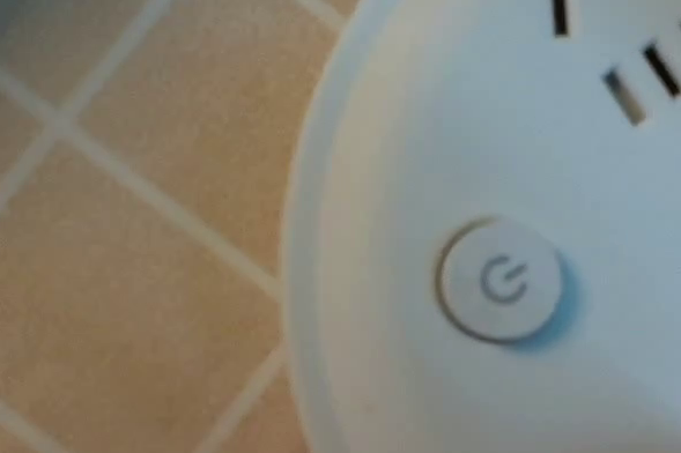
> Teleop here, how wide is the power button so I can set the jaws? (Unit: millimeters) Roughly is fine. Just the number.
15
> What's the camera's distance to the power button? (Unit: millimeters) Roughly is fine. Just the number.
128
